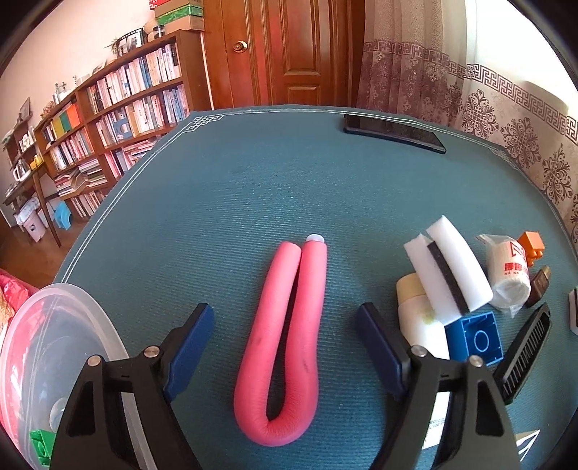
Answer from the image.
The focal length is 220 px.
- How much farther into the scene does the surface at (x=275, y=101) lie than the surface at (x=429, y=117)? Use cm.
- 50.3 cm
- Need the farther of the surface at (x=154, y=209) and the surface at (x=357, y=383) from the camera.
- the surface at (x=154, y=209)
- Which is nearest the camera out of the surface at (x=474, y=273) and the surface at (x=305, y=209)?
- the surface at (x=474, y=273)
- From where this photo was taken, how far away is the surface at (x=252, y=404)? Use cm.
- 7.7 cm
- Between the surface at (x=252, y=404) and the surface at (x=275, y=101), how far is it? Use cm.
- 125.6 cm
